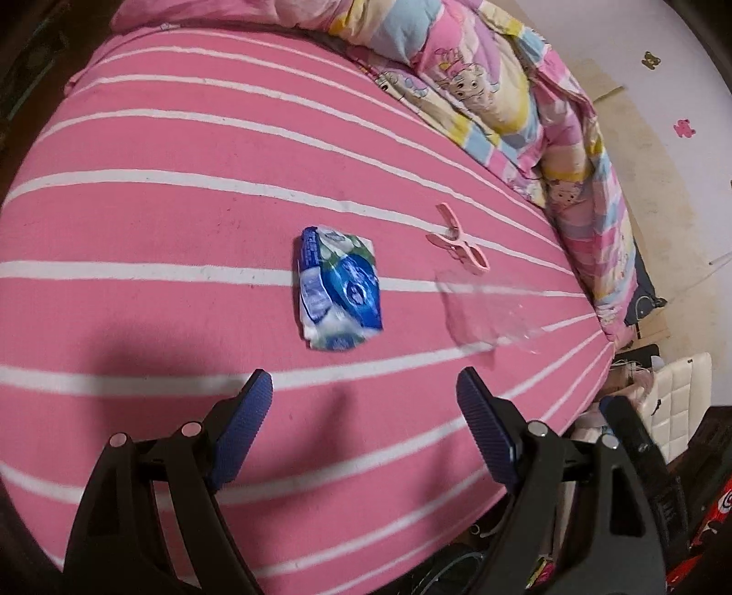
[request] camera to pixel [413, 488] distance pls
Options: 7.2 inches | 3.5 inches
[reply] 7.2 inches
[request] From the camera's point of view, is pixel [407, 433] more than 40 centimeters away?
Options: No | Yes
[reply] No
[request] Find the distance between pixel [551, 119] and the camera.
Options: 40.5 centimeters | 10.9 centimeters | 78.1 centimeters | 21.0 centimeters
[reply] 40.5 centimeters
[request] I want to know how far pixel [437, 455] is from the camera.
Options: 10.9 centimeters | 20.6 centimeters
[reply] 20.6 centimeters
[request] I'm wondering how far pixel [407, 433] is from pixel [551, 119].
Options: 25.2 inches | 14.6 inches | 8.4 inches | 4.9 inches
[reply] 25.2 inches
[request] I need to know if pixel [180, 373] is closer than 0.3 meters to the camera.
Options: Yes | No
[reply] Yes
